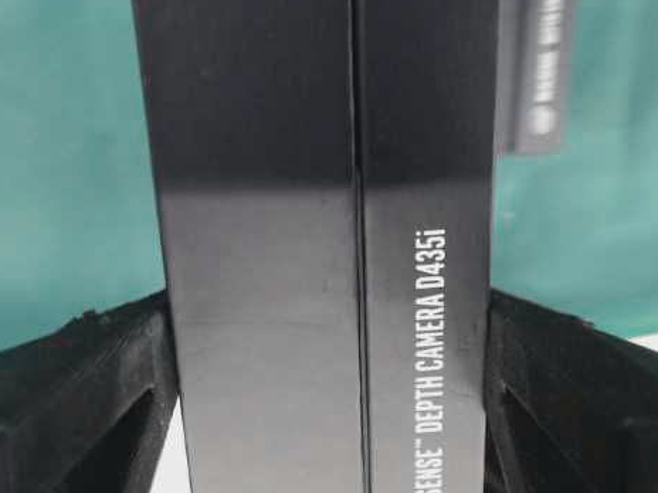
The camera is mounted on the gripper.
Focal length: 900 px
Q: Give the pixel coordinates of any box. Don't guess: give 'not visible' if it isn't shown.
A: (307, 223)
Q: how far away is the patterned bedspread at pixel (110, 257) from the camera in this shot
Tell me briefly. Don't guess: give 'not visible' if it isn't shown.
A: not visible
